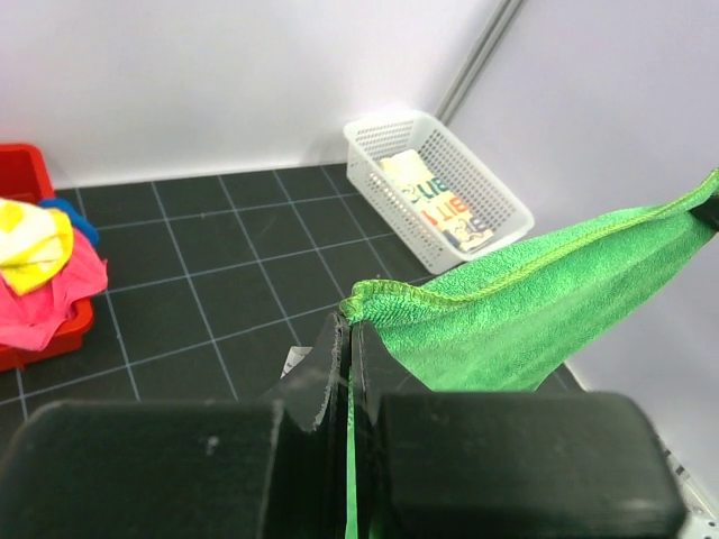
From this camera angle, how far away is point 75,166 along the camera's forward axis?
2.073ft

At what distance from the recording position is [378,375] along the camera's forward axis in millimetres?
91

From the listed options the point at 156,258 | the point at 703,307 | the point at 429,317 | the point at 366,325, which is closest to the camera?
the point at 366,325

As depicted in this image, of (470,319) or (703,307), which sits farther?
(703,307)

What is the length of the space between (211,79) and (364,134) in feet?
1.016

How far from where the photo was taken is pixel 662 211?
26.4cm

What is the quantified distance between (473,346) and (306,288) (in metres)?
0.505

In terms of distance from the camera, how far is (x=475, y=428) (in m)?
0.032

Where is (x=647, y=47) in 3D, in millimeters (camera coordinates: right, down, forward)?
(435, -340, 661)

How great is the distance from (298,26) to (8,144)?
416 millimetres

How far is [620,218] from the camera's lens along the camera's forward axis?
0.815 ft

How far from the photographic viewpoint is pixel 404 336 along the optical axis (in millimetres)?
165

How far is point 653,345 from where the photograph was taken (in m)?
0.748

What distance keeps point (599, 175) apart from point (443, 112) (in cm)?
36.1

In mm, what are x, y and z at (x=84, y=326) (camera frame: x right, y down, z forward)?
(-289, 57, 459)

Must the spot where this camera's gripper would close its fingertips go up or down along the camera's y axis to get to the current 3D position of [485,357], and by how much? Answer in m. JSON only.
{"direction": "down", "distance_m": 0.025}

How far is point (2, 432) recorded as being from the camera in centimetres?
44.4

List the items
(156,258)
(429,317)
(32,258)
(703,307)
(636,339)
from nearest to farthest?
(429,317)
(32,258)
(156,258)
(703,307)
(636,339)

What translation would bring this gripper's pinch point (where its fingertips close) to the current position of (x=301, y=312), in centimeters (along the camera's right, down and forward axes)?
(-8.5, 4.3, 51.0)

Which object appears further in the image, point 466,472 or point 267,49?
point 267,49

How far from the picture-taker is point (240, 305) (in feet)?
2.065

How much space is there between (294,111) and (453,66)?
1.141 feet

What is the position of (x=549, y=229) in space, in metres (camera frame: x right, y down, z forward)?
(0.366, -0.082, 0.850)

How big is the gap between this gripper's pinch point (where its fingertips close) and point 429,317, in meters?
0.034

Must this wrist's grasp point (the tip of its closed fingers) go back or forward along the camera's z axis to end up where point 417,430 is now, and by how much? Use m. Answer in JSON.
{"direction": "back", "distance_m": 0.117}

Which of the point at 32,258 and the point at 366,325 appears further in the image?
the point at 32,258

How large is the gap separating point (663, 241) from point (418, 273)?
0.533 m
